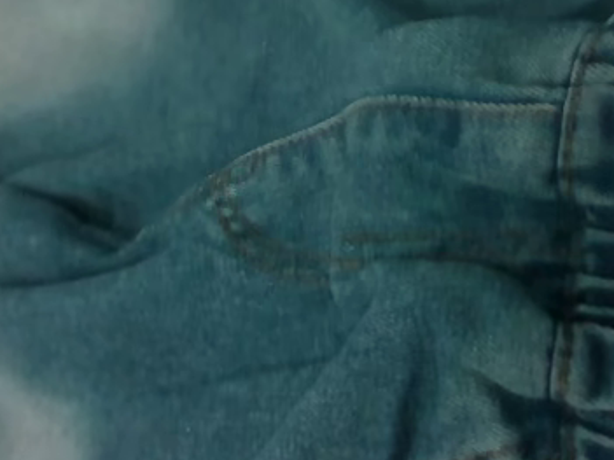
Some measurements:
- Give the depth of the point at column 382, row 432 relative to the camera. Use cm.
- The depth is 24.9 cm.
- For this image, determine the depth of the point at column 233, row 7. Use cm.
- About 33.8 cm from the camera.
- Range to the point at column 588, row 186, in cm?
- Maybe 22.5 cm.
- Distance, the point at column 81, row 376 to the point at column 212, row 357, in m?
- roughly 0.057 m
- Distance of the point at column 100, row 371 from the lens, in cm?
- It's 34.8 cm away.
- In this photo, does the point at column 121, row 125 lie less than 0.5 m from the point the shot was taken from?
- yes
